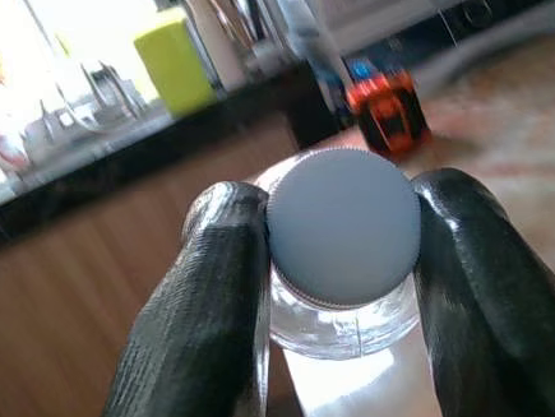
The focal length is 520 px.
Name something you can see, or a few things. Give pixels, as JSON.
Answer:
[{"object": "small clear glass jar", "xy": [342, 228]}]

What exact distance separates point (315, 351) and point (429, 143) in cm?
55.8

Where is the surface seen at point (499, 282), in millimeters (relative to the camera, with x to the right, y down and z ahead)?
(30, 10, 68)

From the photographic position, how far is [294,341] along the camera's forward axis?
0.116m

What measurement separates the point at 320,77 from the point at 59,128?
829mm

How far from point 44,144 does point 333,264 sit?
1.582 m

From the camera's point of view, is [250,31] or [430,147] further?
[250,31]

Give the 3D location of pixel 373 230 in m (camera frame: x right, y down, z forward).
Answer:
(0.017, 0.004, 0.089)

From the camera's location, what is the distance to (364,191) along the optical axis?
0.092 m

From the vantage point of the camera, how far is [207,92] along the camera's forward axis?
1.149 m

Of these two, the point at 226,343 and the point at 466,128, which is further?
the point at 466,128

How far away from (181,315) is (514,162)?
486 mm

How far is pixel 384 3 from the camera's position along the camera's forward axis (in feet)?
3.116

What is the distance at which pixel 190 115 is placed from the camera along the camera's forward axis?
106.1cm

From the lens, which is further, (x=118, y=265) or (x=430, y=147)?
(x=118, y=265)

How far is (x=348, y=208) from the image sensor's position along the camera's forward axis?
91 mm

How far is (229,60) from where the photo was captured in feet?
3.576

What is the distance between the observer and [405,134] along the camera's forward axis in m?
0.622
